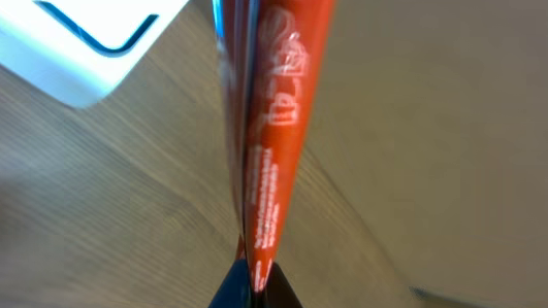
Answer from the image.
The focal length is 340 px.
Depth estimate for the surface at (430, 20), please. around 24.6cm
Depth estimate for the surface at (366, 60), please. around 30.0cm
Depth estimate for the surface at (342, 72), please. around 32.4cm
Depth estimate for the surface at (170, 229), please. around 29.4cm
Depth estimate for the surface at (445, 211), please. around 43.6cm
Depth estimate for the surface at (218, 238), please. around 33.0cm
